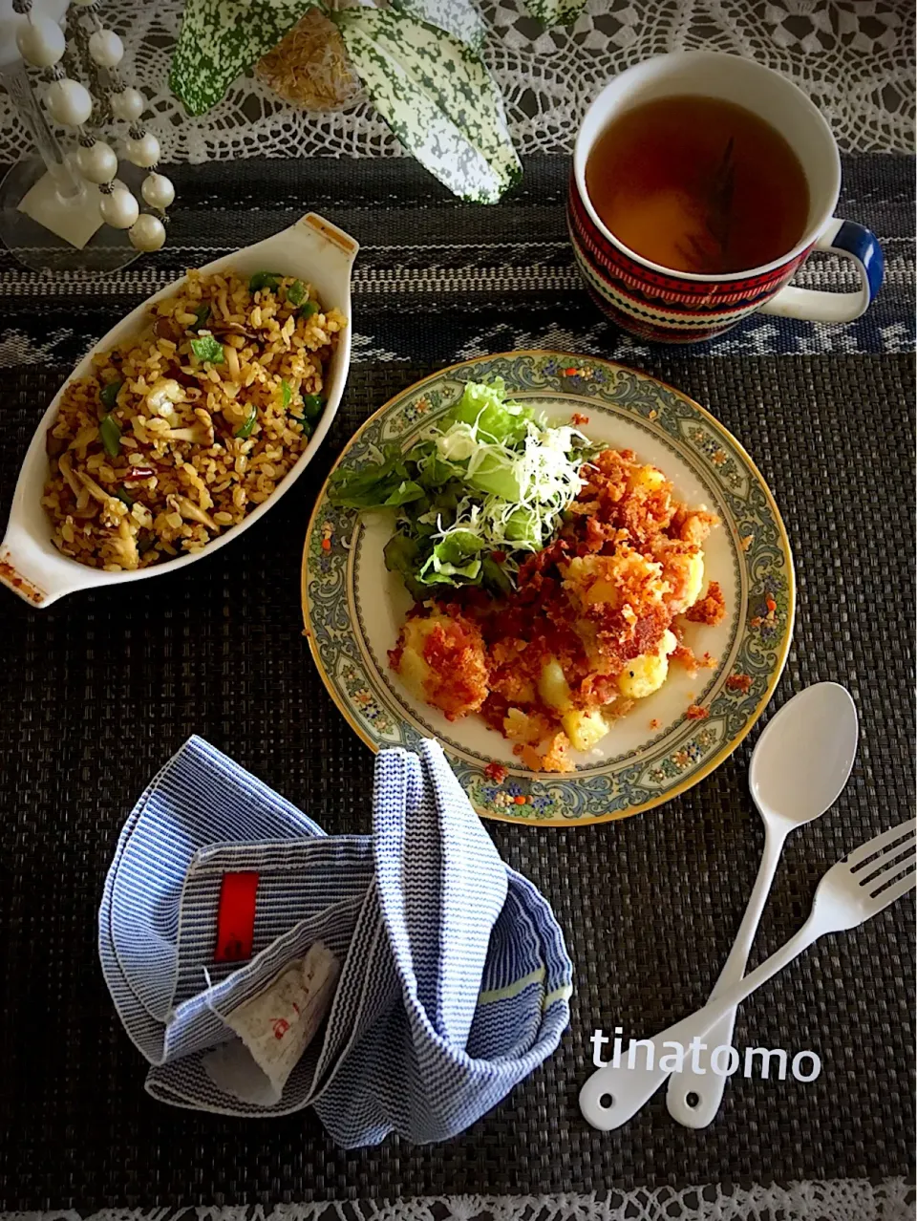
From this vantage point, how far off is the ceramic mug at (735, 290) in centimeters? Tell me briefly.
Estimated at 57.4 centimeters.
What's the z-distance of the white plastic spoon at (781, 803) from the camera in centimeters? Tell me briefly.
Close to 59.3 centimeters.
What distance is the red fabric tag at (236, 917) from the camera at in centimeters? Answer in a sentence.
Its depth is about 52.6 centimeters.
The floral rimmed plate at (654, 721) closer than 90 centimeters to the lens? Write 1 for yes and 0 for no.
1
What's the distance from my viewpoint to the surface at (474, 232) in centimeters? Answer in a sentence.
It's roughly 67.1 centimeters from the lens.
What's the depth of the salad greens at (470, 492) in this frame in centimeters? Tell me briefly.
Approximately 59.5 centimeters.
